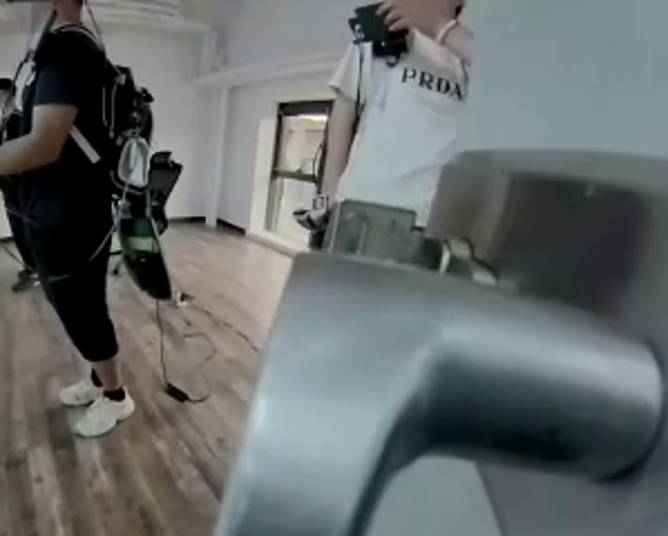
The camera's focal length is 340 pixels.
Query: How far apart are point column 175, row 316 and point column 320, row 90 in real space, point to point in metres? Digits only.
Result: 2.87
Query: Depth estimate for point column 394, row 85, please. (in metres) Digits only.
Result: 0.91
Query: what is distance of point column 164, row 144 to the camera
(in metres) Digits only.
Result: 4.29
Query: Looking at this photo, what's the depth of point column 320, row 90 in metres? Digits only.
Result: 3.70
